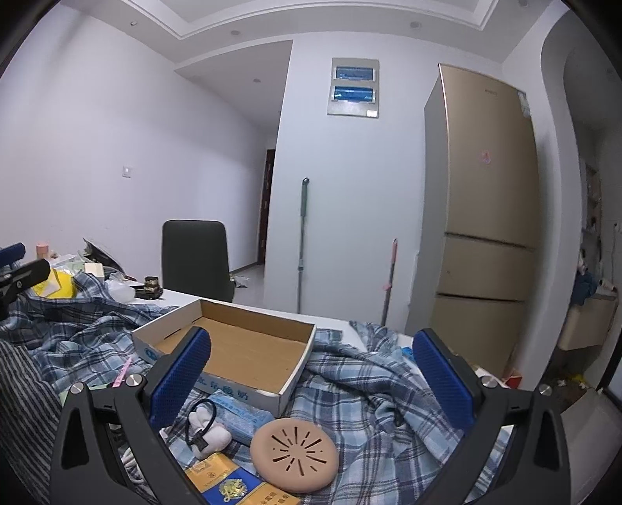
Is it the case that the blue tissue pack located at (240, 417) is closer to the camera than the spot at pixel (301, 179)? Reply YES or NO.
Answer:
YES
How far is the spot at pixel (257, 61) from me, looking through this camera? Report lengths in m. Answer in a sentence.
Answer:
The z-distance from the camera to the spot at pixel (257, 61) is 1.707 m.
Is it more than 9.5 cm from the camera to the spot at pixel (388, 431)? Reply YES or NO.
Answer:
YES
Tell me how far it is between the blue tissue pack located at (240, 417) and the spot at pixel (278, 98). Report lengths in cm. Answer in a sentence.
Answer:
The actual distance between the blue tissue pack located at (240, 417) and the spot at pixel (278, 98) is close to 323.6 cm.
